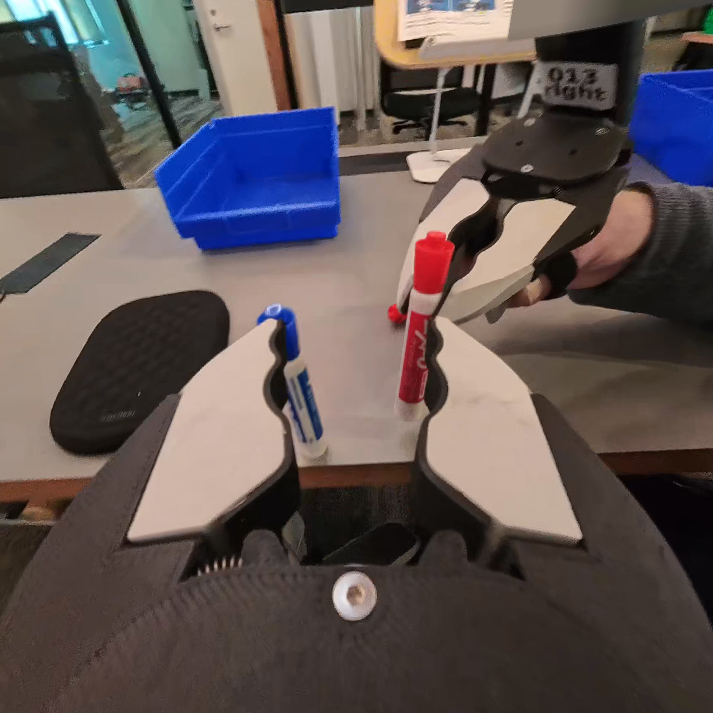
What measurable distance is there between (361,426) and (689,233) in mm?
251

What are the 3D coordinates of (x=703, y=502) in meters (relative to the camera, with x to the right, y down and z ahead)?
(0.259, 0.108, 0.266)

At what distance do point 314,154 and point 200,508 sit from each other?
2.275 feet

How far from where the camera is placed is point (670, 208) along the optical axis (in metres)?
0.23

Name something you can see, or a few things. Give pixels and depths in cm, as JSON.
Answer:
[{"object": "blue bin", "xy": [255, 185], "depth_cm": 63.4}, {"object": "blue marker", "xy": [298, 385], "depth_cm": 19.2}]

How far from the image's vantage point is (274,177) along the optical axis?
25.73 inches

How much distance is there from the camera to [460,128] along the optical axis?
336.6cm

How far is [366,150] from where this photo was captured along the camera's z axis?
2.458ft

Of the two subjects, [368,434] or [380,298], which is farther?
[380,298]

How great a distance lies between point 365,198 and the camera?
0.56 meters

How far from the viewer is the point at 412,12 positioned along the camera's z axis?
1.628 feet

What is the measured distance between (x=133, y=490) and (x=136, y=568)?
0.052 feet

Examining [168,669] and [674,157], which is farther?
[674,157]

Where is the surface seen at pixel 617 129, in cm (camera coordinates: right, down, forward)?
(14.0, -12.3, 18.7)

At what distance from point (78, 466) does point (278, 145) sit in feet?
1.92

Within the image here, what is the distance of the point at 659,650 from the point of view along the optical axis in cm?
4.9

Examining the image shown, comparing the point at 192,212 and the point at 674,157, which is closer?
the point at 192,212

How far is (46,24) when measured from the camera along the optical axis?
87.9 cm
